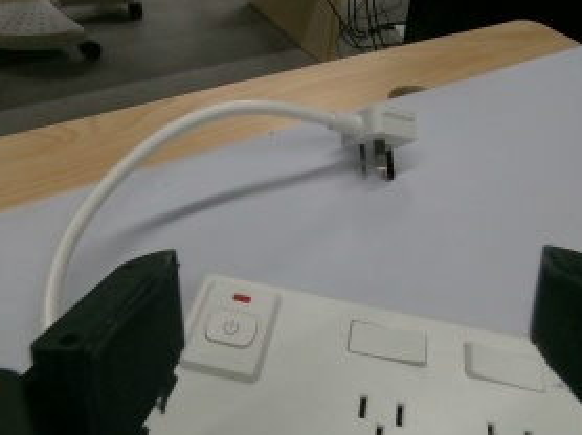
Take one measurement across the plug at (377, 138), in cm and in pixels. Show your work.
True span ≈ 3.9 cm
Edges: (362, 167), (394, 106)
Span in the image = √((394 - 362)² + (167 - 106)²) = 69 px
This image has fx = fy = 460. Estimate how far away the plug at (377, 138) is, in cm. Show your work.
Distance from the camera = focal length · true span / span in the image = 460 · 3.9 / 69 = 26.0 cm
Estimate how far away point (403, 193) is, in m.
0.27
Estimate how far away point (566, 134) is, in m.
0.32
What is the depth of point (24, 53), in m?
1.52
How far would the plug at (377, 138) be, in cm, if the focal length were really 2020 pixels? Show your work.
Distance from the camera = focal length · true span / span in the image = 2020 · 3.9 / 69 = 114.2 cm
